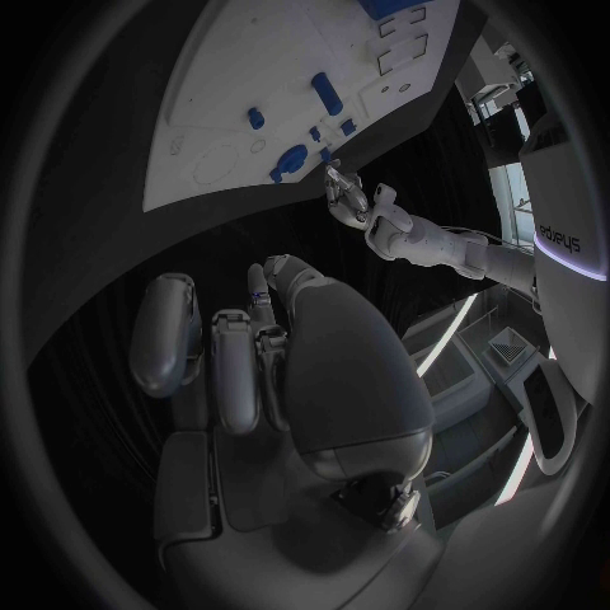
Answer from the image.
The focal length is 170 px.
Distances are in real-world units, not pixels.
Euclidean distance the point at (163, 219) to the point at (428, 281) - 176 centimetres
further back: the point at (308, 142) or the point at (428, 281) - the point at (428, 281)
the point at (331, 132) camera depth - 25 centimetres
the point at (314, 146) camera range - 28 centimetres
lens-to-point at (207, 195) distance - 23 centimetres
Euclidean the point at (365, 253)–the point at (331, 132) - 80 centimetres
